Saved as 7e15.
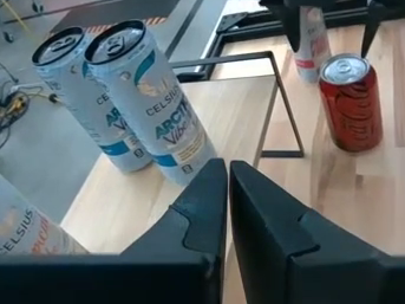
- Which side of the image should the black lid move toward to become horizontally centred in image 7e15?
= right
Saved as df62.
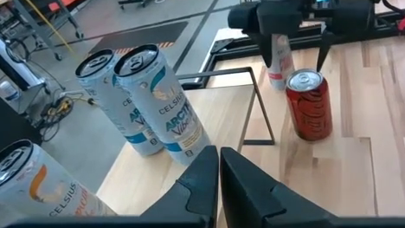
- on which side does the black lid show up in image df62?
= left
